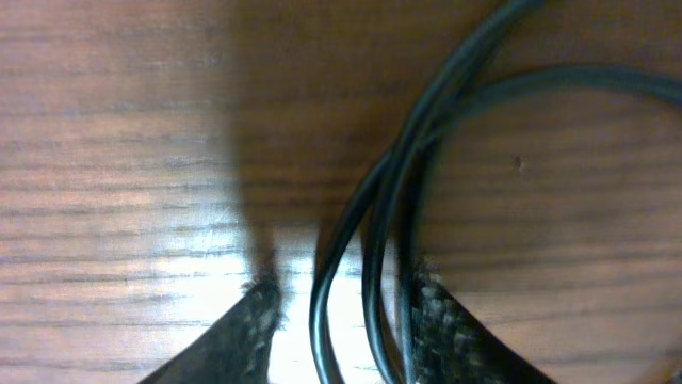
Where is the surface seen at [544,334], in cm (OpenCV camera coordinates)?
(6.1, 4.3, 10.2)

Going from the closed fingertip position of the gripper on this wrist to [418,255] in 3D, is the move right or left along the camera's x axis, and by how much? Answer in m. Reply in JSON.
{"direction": "right", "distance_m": 0.021}

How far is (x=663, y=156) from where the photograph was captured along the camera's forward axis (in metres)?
0.083

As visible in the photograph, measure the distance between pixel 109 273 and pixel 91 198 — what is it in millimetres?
22

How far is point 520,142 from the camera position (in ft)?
0.269

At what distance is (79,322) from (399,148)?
4.09 inches

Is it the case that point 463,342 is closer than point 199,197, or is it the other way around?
point 463,342

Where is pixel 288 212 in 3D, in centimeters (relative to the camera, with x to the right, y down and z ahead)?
(-1.3, 0.6, 8.8)

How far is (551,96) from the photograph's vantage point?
0.257 feet

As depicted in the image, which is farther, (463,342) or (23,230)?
(23,230)

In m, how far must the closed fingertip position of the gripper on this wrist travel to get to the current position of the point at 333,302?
0.004

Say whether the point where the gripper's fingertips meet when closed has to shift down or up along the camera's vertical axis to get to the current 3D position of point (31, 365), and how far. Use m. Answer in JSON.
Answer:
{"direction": "down", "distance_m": 0.019}

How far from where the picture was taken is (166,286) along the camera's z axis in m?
0.096

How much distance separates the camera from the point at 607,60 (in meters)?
0.076

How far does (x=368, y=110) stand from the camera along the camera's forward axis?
0.261ft

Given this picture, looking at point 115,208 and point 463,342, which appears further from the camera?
point 115,208

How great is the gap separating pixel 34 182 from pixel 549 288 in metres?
0.138

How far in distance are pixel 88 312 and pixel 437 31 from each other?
0.389 feet

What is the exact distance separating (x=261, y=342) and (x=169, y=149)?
0.179 ft

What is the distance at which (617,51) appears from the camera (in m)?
0.075

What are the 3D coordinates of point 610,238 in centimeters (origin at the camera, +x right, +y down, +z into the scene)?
(7.2, 1.3, 9.1)

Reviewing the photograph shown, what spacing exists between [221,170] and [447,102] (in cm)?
5.5

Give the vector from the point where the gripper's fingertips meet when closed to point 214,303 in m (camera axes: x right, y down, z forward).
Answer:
(-0.035, -0.003, 0.003)

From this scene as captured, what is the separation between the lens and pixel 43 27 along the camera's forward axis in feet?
0.241

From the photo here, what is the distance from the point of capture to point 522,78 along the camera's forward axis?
7.6 cm
